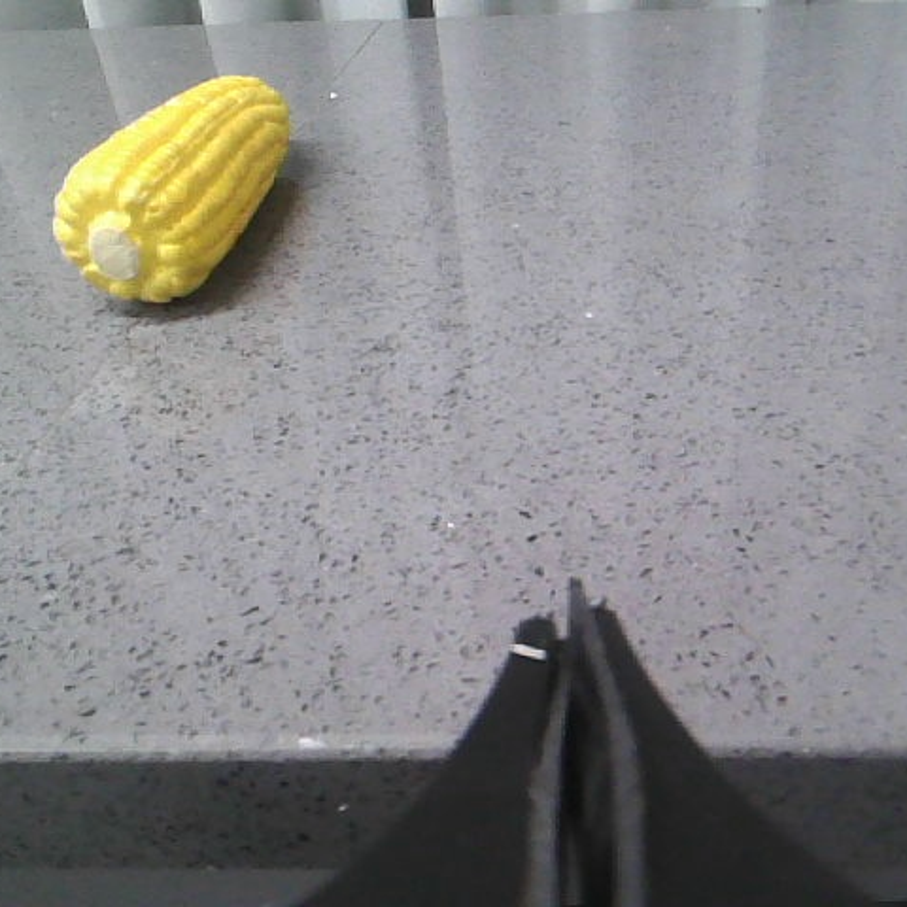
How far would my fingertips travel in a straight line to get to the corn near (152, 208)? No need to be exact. 23 centimeters
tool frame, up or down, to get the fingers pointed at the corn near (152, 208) up
